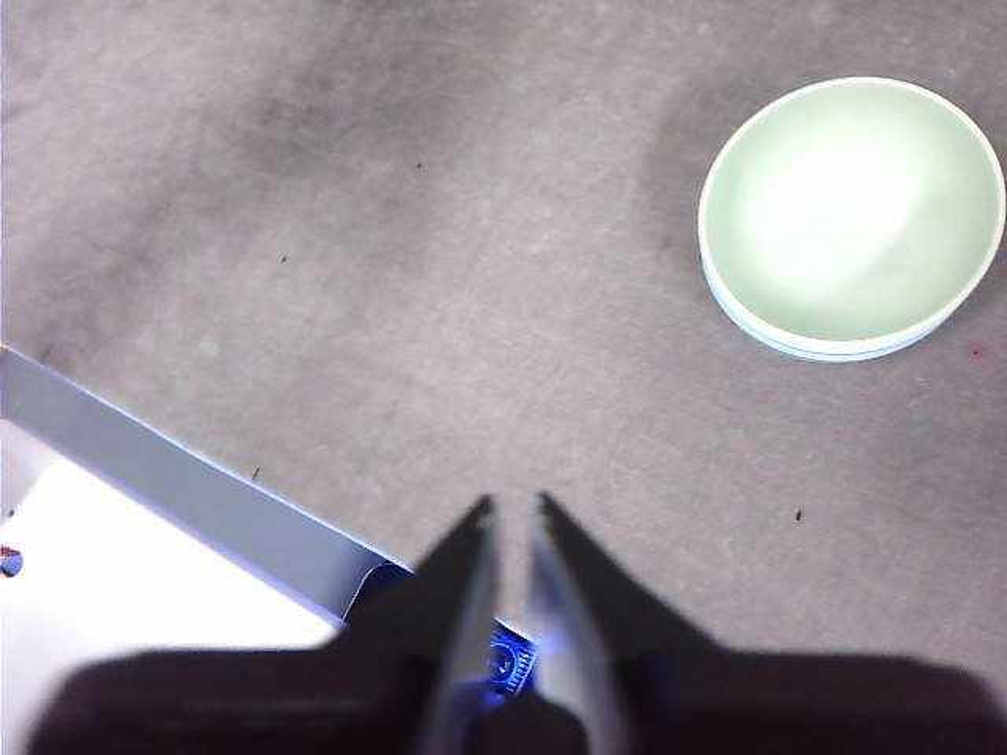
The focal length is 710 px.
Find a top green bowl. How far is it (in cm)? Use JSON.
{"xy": [850, 213], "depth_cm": 40.2}
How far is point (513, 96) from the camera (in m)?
0.51
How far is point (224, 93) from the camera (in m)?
0.58
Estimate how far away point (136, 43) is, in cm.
61.6
